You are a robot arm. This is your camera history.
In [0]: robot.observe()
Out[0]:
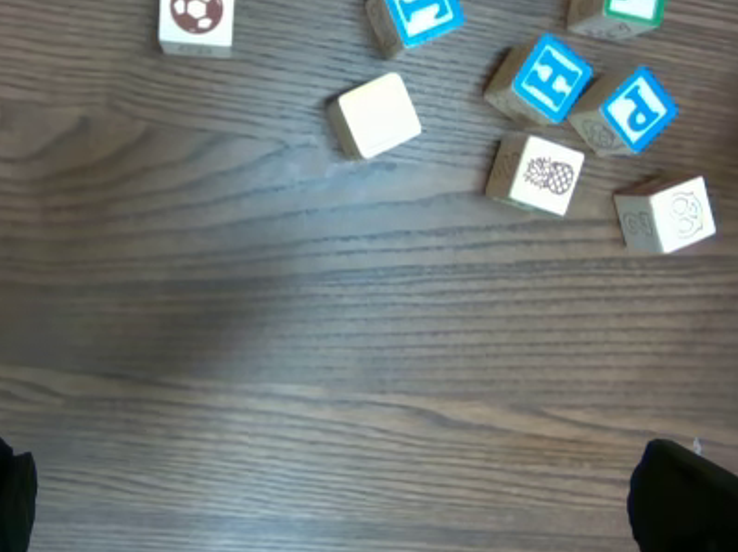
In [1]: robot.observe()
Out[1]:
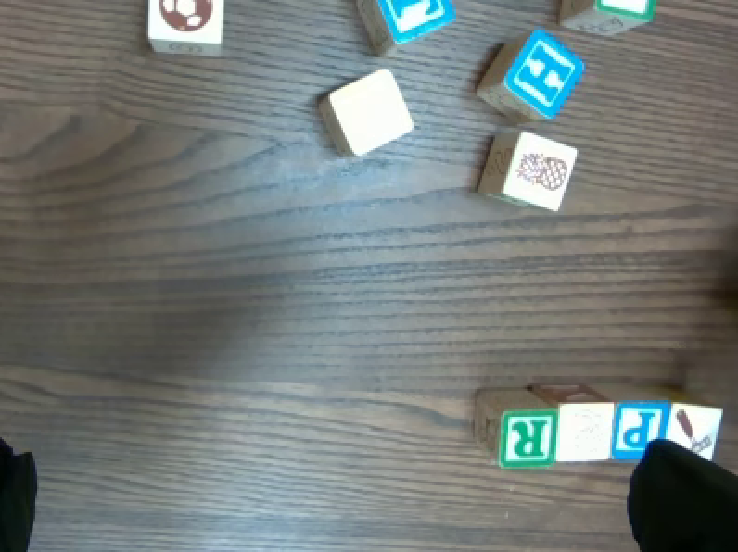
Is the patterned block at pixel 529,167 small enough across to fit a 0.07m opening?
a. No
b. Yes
b. Yes
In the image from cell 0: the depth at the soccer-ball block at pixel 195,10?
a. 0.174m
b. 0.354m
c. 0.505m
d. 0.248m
d. 0.248m
